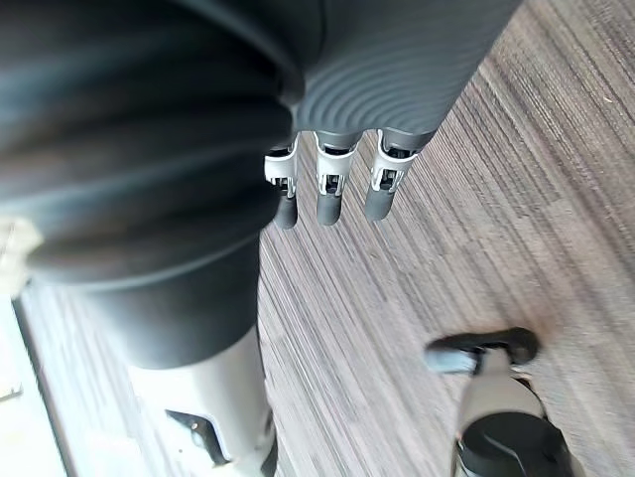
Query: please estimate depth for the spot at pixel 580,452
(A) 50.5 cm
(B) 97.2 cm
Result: A
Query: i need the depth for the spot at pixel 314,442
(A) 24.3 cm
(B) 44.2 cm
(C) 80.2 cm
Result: C
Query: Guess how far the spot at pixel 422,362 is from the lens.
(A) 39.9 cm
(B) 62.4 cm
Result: B
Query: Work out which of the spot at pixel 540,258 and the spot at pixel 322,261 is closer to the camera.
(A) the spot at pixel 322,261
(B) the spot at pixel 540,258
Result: B
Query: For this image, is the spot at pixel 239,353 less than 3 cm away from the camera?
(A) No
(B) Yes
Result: A
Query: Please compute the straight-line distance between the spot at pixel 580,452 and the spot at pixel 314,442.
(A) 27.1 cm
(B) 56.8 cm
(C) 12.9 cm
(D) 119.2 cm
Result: B
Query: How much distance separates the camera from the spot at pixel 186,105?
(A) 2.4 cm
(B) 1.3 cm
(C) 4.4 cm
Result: C
